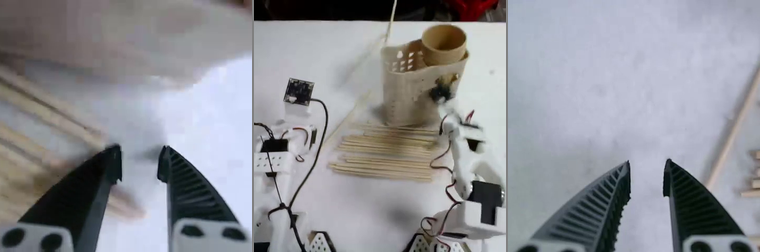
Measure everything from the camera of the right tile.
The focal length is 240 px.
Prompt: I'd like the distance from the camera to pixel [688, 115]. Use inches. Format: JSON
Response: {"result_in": 7.0}

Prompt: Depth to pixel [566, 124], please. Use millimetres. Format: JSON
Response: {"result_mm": 194}

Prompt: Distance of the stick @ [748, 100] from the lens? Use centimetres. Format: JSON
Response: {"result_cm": 17.0}

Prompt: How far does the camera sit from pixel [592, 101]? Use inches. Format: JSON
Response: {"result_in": 7.6}

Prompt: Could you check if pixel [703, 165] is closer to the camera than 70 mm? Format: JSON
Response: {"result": false}

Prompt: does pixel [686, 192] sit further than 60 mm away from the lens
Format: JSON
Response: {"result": true}

